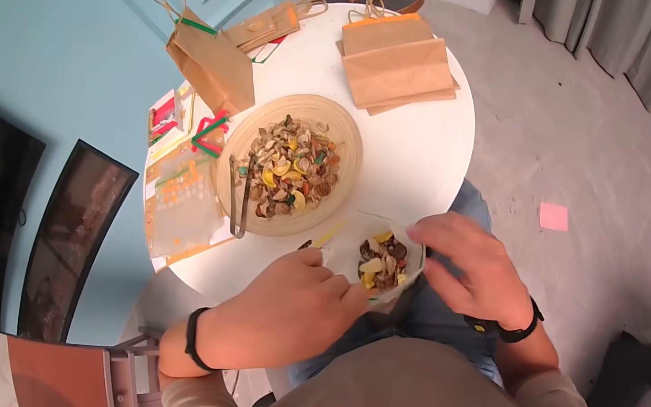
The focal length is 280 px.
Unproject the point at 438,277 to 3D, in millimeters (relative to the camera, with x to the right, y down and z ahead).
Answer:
(112, 73, 256)

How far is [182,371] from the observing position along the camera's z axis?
0.300 metres

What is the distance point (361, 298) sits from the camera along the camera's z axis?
243mm

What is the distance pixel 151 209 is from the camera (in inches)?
25.65

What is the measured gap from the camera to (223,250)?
537 mm

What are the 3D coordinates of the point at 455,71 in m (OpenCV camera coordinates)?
(0.287, -0.291, 0.522)

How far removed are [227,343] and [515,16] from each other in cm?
220.5

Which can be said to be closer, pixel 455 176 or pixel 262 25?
pixel 455 176

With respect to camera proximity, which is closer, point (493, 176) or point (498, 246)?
point (498, 246)

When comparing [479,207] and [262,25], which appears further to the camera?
[262,25]

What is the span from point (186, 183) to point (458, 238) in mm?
598

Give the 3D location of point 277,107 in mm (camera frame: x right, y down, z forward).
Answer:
(-101, -202, 562)

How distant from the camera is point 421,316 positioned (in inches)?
21.64

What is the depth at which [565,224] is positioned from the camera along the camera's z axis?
84.1cm

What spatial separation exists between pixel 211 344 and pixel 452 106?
555 millimetres

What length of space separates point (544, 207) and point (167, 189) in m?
1.320

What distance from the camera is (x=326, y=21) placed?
70.4 cm

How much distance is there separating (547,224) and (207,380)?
119.9 centimetres

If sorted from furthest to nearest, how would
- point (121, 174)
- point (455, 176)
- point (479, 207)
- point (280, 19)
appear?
point (121, 174), point (280, 19), point (479, 207), point (455, 176)

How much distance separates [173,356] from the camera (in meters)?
0.307

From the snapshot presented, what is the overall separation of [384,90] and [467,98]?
0.174m

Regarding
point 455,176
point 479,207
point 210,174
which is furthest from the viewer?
point 210,174

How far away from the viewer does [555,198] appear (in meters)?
0.884
